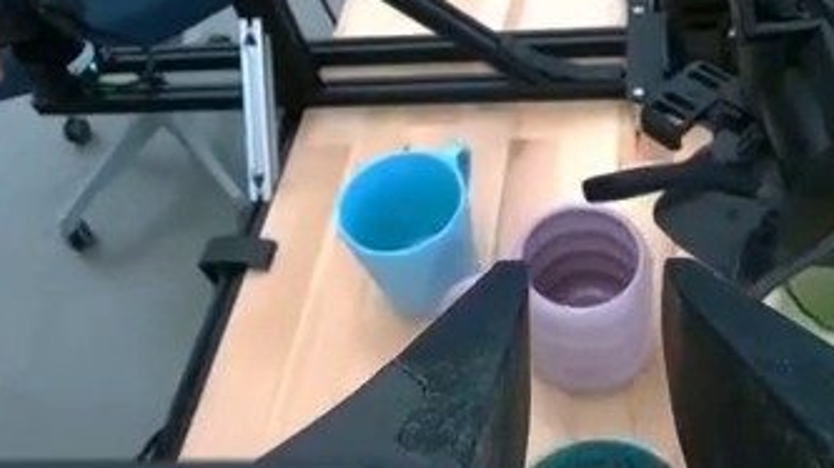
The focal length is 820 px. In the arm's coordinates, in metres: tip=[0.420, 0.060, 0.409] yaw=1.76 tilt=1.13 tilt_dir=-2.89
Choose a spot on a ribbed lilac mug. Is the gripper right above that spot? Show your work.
Ribbed lilac mug: pixel (587, 254)
Going straight down, the gripper lands: below the image
Error right in the image ≈ -0.016 m
Error up in the image ≈ 0.252 m
Image right, in the arm's axes = (cos(yaw), sin(yaw)) = (cos(1.76), sin(1.76)) = (-0.188, 0.982)
Image up, in the arm's axes = (-sin(yaw), cos(yaw)) = (-0.982, -0.188)
Move = error right · image right + error up · image up = -0.016 · (-0.188, 0.982) + 0.252 · (-0.982, -0.188) = (-0.244, -0.063) m
Goal = tip + move = (0.420, 0.060) + (-0.244, -0.063) = (0.176, -0.003) m
Length of the move = √((-0.244)² + (-0.063)²) = 0.252 m
Lined up (within 0.02 m)? 0.252 ≥ 0.02, so no
